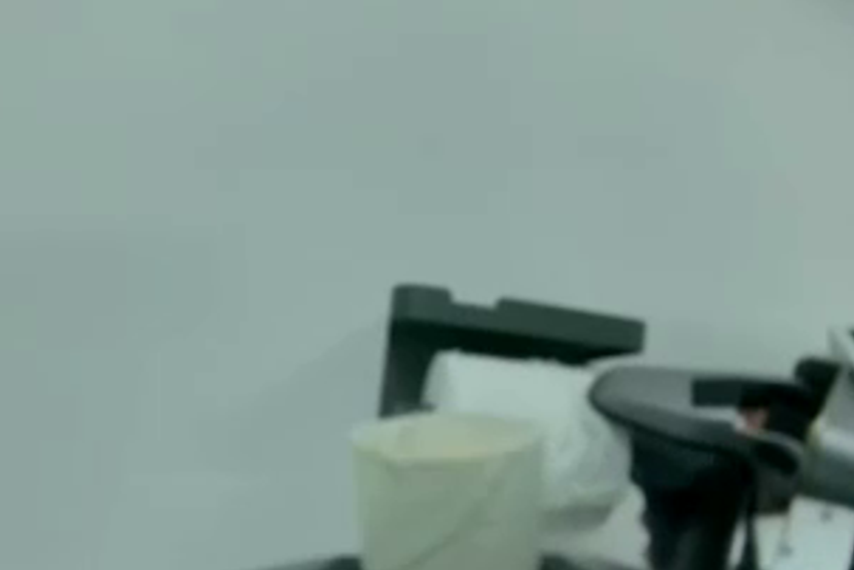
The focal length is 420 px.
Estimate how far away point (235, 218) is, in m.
0.32
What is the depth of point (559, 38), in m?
0.40
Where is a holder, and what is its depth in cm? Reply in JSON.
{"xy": [503, 331], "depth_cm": 24.5}
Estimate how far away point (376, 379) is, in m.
0.32
